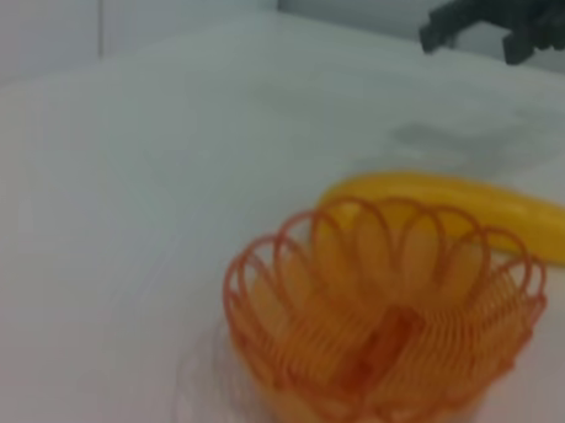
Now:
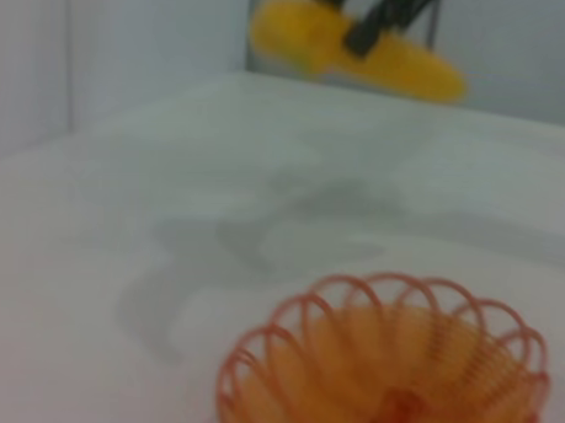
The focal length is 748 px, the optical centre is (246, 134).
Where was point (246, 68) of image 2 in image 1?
[278, 7]
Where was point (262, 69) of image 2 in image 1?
[294, 9]
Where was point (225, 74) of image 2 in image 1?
[257, 12]
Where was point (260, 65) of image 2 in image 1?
[292, 6]
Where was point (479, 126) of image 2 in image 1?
[509, 76]
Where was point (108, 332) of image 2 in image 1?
[126, 239]
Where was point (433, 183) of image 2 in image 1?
[456, 127]
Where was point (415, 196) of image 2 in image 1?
[437, 137]
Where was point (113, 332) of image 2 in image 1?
[131, 239]
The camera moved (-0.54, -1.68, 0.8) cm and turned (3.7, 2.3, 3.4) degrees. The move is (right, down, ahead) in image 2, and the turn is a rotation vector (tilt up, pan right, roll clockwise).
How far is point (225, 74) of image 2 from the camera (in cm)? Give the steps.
In image 1: (257, 12)
Lens distortion: small
With the camera's turn undone = (257, 12) rotated by (-3.7, -2.3, -3.4) degrees = (221, 62)
Disparity in y = 62 - 74 = -12 px
Pixels from centre = 62 - 134 = -72 px
Depth = (focal length × move down - pixels from centre × move ahead) / disparity = (748 × (-1.68) - (-72) × 0.8) / (-12) = (-1256.64 - (-57.6)) / (-12) = -1199.04 / (-12) = 99.9 cm
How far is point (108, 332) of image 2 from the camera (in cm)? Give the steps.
In image 1: (126, 239)
Lens distortion: small
With the camera's turn undone = (126, 239) rotated by (-3.7, -2.3, -3.4) degrees = (101, 298)
Disparity in y = 298 - 332 = -34 px
Pixels from centre = 298 - 134 = 164 px
Depth = (focal length × move down - pixels from centre × move ahead) / disparity = (748 × (-1.68) - 164 × 0.8) / (-34) = (-1256.64 - 131.2) / (-34) = -1387.84 / (-34) = 40.8 cm
